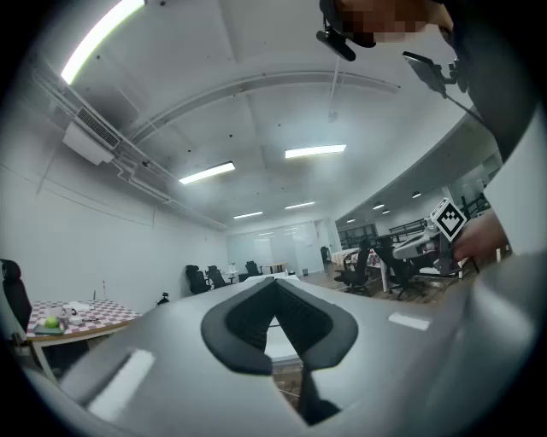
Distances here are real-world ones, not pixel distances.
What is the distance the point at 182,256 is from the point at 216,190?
2.753 m

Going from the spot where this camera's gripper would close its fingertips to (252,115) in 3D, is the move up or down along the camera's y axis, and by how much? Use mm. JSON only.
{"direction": "up", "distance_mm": 2150}

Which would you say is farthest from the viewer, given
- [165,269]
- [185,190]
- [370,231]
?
[370,231]

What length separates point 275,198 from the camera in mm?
6653

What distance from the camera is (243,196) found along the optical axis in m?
5.800

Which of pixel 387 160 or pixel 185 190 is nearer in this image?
pixel 387 160

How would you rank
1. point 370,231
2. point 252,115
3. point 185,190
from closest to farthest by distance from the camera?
point 252,115, point 185,190, point 370,231

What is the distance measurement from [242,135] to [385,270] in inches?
167.14

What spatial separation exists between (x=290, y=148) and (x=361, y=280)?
3.685 m

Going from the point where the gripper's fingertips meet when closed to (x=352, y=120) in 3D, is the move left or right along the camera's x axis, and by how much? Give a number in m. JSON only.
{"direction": "right", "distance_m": 1.942}

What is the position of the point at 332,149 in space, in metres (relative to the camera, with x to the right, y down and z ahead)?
(1.192, -1.356, 2.305)

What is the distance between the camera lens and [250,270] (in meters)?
5.789

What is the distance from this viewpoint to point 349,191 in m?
4.768

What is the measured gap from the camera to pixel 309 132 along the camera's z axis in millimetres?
2898

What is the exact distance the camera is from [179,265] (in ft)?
11.221

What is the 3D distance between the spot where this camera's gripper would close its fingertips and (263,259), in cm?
660.2

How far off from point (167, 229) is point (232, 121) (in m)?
3.494

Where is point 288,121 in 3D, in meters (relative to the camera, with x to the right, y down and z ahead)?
(0.329, -2.161, 2.527)

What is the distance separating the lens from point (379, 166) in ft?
9.284

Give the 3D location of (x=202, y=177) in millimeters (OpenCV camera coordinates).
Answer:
(-1497, -836, 2460)

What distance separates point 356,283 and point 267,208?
548.0 cm

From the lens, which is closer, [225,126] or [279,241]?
[225,126]

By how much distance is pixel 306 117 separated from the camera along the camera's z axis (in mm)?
2436

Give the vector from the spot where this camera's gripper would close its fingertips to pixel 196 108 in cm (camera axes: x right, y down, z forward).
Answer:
(-131.0, -186.4, 147.2)

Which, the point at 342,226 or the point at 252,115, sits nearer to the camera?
the point at 252,115

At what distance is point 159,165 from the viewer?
1.985 m

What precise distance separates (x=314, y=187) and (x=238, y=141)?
4.406 metres
